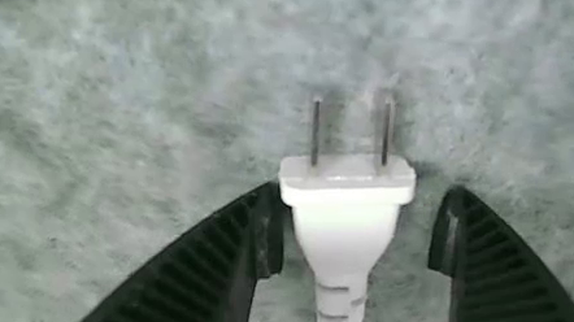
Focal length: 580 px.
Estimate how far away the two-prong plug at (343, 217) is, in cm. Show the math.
True size ≈ 2.3 cm
Opposite edges: (295, 231), (412, 199)
Size in pixels = √((412 − 295)² + (231 − 199)²) = 121 px
Depth = focal length × true size / size in pixels = 580 × 2.3 / 121 = 11.0 cm
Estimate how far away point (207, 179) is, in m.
0.12
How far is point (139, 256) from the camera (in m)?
0.13
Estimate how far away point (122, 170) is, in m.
0.12
